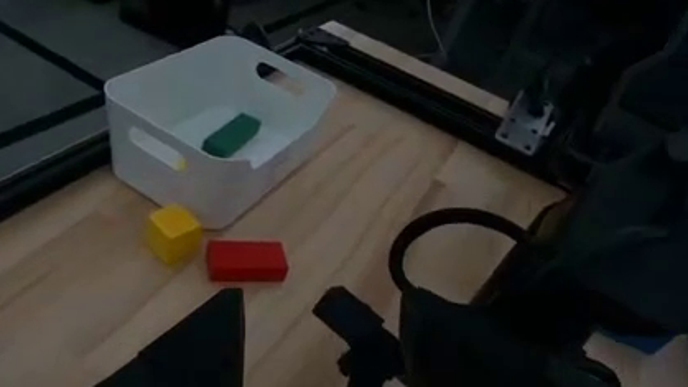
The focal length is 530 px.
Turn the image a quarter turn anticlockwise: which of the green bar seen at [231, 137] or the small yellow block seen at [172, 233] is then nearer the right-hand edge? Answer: the small yellow block
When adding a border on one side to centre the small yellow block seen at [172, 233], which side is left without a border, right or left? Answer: right
